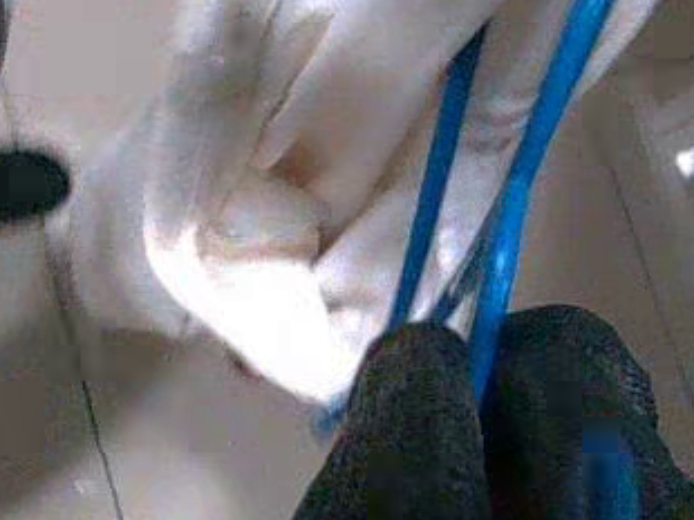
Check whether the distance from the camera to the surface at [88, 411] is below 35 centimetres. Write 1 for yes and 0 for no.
0

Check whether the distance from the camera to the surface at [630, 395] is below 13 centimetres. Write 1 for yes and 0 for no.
1

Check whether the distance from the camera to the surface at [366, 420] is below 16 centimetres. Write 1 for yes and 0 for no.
1

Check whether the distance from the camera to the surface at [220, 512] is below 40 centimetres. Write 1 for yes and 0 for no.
0

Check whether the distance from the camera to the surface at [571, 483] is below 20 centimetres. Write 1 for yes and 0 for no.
1

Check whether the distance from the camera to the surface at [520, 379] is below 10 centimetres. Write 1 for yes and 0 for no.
1

